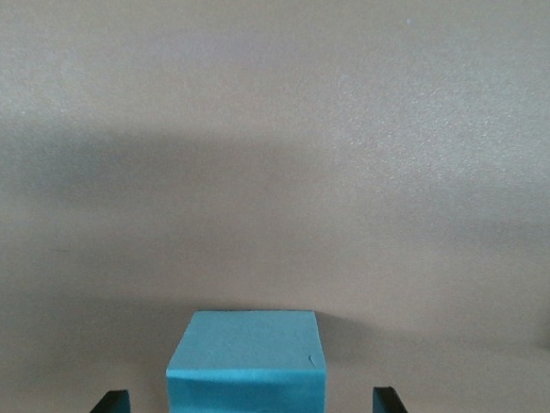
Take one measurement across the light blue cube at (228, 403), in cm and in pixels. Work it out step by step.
True span ~ 6.0 cm
Endpoints: (169, 403), (323, 403)
Apparent span = 323 - 169 = 154 px
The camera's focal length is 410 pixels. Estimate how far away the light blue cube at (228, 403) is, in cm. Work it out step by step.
Depth = focal length * true span / apparent span = 410 * 6.0 / 154 = 16.0 cm
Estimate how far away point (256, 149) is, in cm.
19.3
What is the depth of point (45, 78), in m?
0.19
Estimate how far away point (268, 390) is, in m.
0.16
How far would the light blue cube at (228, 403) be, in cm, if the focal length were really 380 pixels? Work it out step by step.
Depth = focal length * true span / apparent span = 380 * 6.0 / 154 = 14.8 cm
